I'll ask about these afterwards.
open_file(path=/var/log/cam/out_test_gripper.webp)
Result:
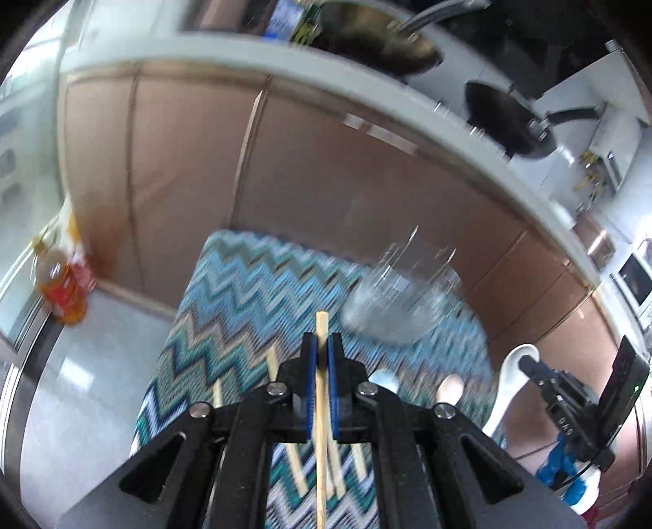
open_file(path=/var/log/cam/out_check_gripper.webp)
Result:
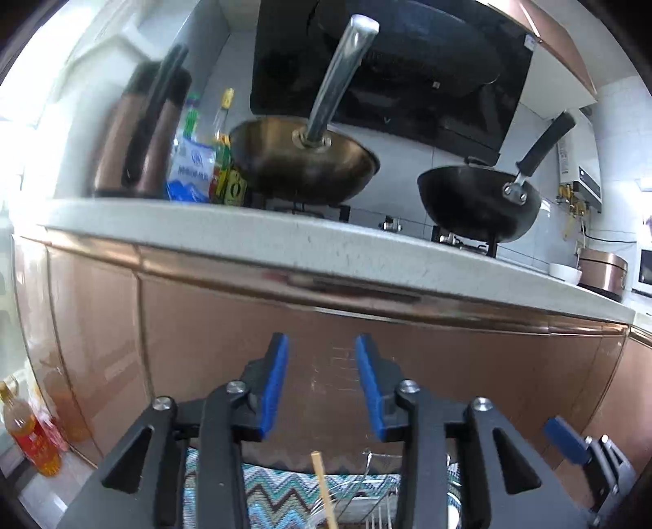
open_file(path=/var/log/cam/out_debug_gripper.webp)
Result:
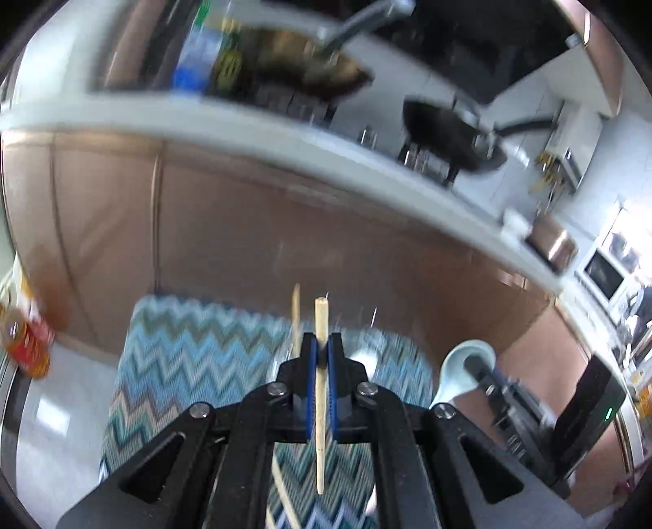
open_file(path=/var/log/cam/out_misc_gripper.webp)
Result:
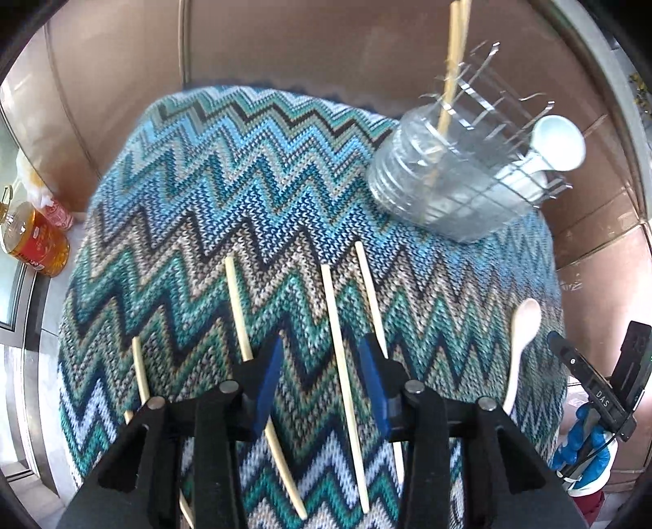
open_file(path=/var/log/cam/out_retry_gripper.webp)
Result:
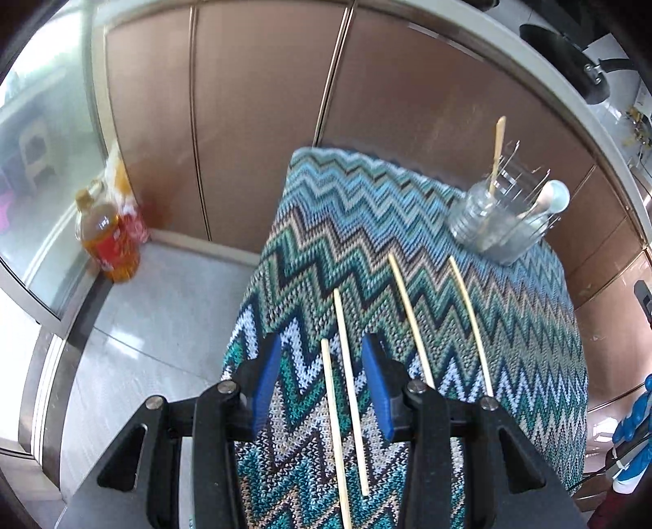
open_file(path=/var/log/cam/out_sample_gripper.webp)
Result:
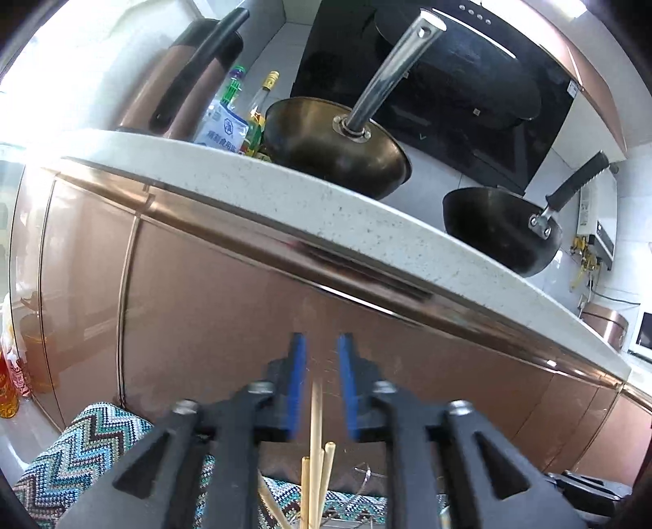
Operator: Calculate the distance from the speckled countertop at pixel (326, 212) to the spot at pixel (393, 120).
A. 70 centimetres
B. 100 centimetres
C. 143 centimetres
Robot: A. 70 centimetres
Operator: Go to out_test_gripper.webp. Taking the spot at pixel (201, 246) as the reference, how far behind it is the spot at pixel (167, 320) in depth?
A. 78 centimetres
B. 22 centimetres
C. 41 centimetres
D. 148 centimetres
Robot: B. 22 centimetres
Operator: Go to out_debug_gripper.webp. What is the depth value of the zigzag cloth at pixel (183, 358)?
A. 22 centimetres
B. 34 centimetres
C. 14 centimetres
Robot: B. 34 centimetres
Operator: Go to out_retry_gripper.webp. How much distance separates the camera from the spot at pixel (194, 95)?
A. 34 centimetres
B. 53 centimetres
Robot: A. 34 centimetres
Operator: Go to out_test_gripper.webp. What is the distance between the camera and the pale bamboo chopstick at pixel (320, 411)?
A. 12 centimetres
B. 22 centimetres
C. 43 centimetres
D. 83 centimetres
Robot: A. 12 centimetres
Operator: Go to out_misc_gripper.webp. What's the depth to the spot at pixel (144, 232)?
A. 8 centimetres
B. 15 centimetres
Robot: B. 15 centimetres
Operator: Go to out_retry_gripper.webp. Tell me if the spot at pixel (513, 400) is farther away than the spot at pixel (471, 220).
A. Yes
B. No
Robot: B. No
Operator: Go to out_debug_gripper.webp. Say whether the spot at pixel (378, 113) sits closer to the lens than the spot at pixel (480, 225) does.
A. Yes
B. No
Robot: B. No
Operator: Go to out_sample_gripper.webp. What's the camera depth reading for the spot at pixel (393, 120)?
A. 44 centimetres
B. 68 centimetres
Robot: B. 68 centimetres
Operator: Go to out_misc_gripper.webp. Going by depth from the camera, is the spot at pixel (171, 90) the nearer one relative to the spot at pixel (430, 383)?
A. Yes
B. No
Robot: B. No
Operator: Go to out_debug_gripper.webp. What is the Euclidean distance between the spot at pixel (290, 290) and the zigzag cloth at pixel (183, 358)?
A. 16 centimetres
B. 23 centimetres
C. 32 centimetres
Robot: B. 23 centimetres
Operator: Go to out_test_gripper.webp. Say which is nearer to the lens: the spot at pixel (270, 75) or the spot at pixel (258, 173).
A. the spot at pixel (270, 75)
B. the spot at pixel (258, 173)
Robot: A. the spot at pixel (270, 75)
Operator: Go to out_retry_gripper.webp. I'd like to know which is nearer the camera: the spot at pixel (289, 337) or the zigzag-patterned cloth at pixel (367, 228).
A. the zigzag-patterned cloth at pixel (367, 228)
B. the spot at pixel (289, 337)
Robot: B. the spot at pixel (289, 337)
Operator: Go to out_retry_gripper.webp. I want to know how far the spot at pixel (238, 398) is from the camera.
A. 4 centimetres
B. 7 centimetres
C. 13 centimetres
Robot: B. 7 centimetres
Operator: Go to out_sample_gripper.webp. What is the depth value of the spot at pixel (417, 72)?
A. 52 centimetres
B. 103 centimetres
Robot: A. 52 centimetres
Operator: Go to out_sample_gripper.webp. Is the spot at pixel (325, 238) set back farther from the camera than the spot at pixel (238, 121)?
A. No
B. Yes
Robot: A. No
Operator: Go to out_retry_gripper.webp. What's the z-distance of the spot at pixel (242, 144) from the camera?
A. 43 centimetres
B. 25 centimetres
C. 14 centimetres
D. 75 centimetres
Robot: A. 43 centimetres
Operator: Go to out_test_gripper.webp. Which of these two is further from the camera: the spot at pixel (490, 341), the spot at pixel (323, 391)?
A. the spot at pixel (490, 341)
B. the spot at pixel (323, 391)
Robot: A. the spot at pixel (490, 341)
